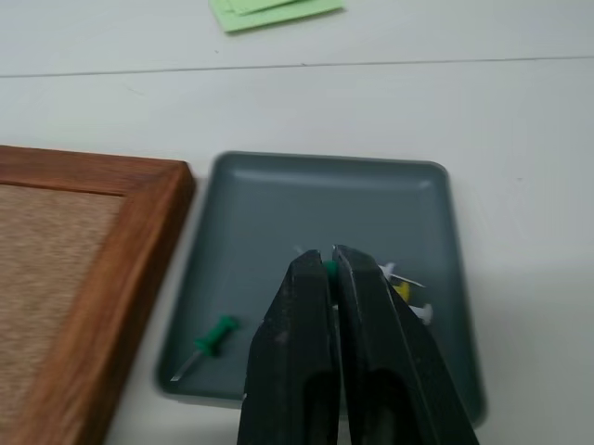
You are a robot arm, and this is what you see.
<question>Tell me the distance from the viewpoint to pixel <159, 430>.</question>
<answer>11.1 cm.</answer>
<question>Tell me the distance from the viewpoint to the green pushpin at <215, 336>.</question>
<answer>12.6 cm.</answer>
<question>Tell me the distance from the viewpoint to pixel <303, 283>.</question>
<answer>7.6 cm.</answer>
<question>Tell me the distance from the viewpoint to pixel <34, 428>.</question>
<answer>10.1 cm.</answer>
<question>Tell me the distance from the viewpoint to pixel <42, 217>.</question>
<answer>14.3 cm.</answer>
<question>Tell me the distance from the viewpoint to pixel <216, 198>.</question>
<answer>16.0 cm.</answer>
